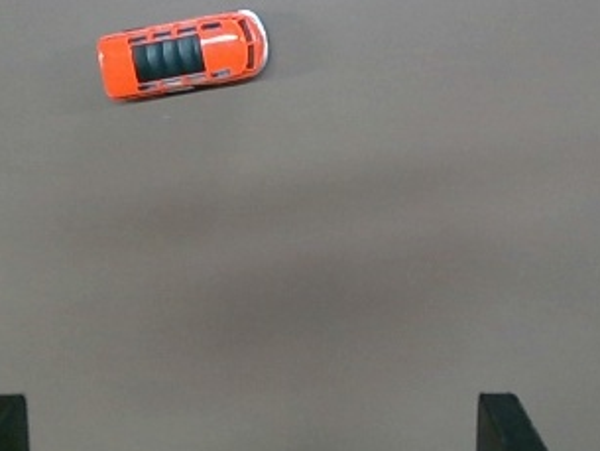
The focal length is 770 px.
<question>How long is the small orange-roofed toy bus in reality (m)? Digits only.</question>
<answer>0.124</answer>
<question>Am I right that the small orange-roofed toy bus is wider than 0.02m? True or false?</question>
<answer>true</answer>
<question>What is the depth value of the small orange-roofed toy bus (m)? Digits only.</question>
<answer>0.554</answer>
